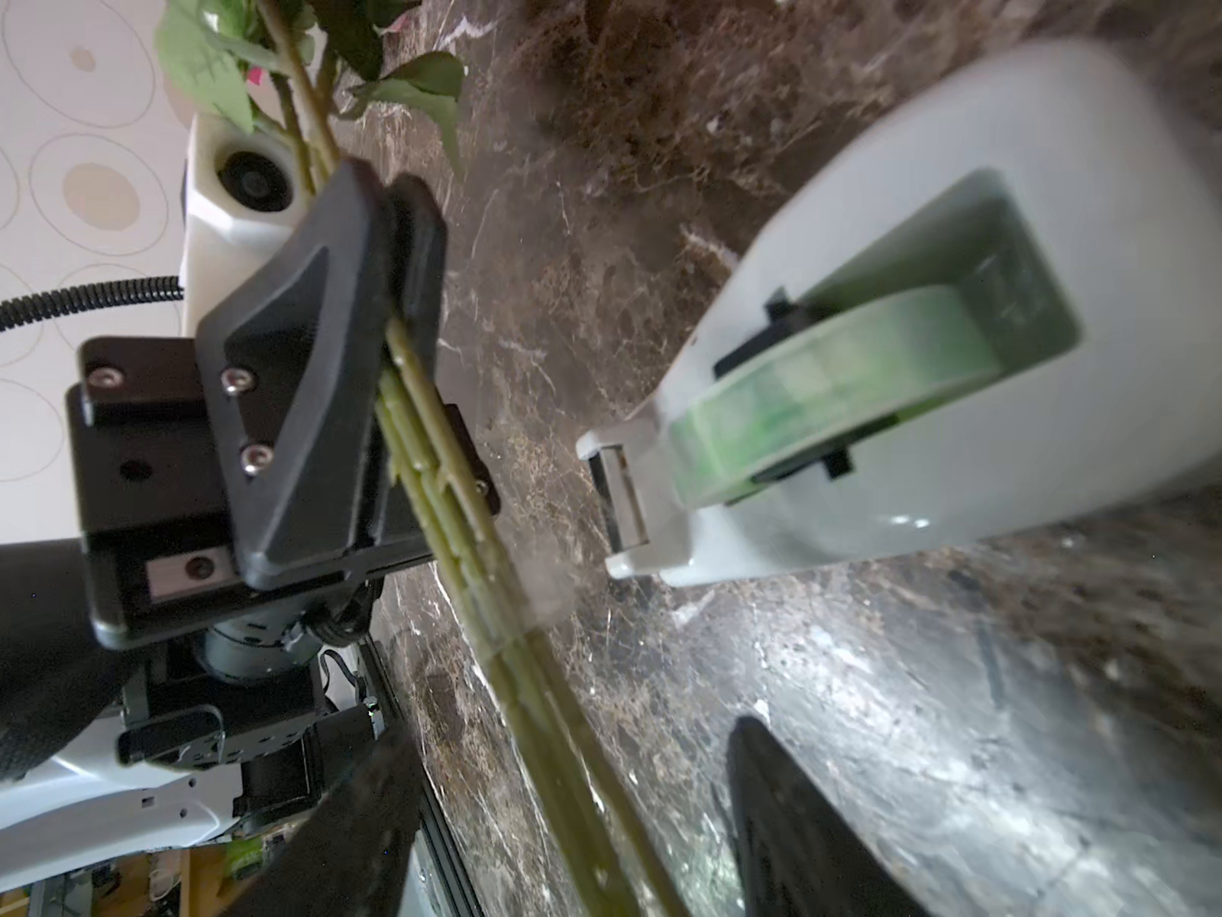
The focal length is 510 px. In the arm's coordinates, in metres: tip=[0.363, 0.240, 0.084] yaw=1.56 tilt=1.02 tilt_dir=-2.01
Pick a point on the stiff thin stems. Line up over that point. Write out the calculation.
Stiff thin stems: pixel (460, 516)
Spot straight below the gripper: (574, 749)
Error right in the image ~ -0.017 m
Error up in the image ~ 0.040 m
Image right, in the arm's axes = (cos(yaw), sin(yaw)) = (cos(1.56), sin(1.56)) = (0.011, 1.000)
Image up, in the arm's axes = (-sin(yaw), cos(yaw)) = (-1.000, 0.011)
Move = error right * image right + error up * image up = -0.017 * (0.011, 1.000) + 0.040 * (-1.000, 0.011) = (-0.040, -0.017) m
Goal = tip + move = (0.363, 0.240) + (-0.040, -0.017) = (0.323, 0.223) m
Length of the move = sqrt((-0.040)**2 + (-0.017)**2) = 0.043 m
Lined up before moving (within 0.02 m)? 0.043 >= 0.02, so no
